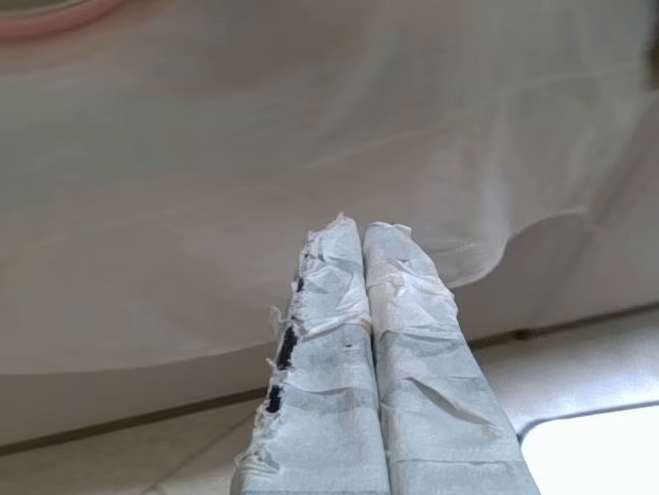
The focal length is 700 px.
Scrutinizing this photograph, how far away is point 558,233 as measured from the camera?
627 millimetres

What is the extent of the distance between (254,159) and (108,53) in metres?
0.099

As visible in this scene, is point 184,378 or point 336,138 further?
point 184,378

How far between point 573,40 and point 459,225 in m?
0.134

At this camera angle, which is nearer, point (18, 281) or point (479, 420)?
point (479, 420)

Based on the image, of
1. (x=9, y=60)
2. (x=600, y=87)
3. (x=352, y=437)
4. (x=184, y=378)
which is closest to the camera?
(x=352, y=437)

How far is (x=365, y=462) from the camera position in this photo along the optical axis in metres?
0.078

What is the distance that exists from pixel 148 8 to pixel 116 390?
1.359 feet

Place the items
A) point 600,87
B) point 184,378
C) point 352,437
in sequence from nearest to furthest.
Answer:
point 352,437
point 600,87
point 184,378

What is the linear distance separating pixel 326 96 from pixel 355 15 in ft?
0.169

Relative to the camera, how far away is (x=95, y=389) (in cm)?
67.8

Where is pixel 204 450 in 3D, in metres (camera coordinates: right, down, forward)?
(-0.138, 0.225, 0.754)

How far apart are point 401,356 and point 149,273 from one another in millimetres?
329

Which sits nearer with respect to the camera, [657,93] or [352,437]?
[352,437]

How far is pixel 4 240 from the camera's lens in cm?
37.5

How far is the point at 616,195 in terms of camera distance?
593mm

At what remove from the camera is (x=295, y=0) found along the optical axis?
425 mm

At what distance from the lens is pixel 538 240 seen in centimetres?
63.0

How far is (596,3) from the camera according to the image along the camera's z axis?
1.465 ft

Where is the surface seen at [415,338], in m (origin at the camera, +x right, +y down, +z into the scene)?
(0.012, 0.013, 0.097)

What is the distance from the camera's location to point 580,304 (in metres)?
0.784

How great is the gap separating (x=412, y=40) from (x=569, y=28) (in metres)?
0.103

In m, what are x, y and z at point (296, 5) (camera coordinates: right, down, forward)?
(-0.020, -0.143, 0.424)
